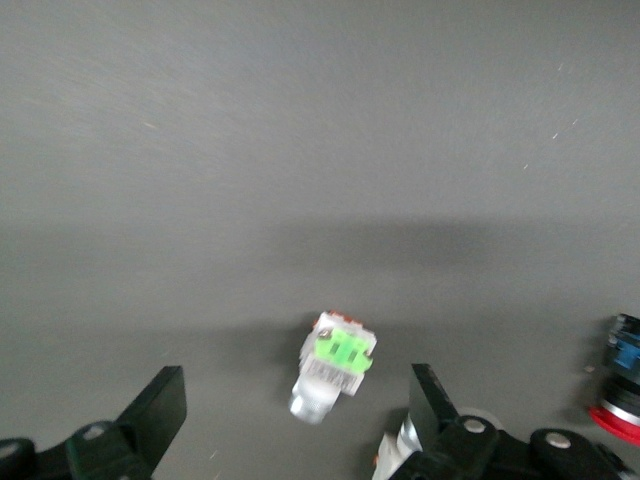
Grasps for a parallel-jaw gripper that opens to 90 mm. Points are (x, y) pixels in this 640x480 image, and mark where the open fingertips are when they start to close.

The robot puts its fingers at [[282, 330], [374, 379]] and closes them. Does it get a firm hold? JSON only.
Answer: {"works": true}

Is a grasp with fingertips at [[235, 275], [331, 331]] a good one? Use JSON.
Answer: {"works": false, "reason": "finger_hits_object"}

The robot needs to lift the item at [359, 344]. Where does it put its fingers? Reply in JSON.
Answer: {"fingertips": [[286, 343], [367, 377]]}

